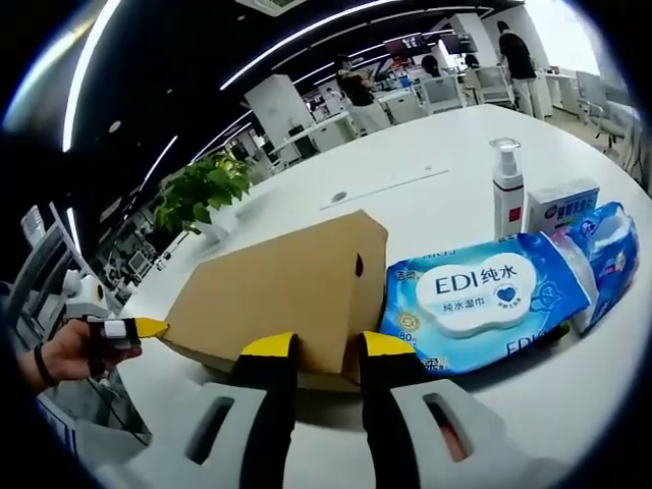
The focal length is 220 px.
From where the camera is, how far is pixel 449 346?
0.114 metres

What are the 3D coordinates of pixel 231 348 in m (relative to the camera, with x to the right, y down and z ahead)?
(-0.071, 0.081, 0.135)

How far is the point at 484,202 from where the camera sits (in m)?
0.250

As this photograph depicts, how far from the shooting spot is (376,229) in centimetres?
19.4

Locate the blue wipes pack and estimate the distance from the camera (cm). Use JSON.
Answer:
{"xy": [489, 299], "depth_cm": 12.1}

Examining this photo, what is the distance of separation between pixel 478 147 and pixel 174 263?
4.079 feet

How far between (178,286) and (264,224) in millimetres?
372

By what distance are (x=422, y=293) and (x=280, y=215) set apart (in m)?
0.479

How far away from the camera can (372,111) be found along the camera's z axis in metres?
2.208

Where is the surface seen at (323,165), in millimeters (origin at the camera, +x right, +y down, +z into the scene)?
(-13, -285, 781)

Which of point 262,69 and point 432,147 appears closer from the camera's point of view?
point 432,147

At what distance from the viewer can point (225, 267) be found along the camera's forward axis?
235 mm

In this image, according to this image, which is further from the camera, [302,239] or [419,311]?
[302,239]

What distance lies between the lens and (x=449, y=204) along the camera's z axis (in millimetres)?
286

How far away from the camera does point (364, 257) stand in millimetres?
160

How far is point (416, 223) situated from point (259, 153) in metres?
5.731

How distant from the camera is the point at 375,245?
0.594 ft

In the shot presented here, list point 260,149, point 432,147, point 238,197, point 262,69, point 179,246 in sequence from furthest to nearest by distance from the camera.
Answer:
point 260,149
point 262,69
point 179,246
point 238,197
point 432,147
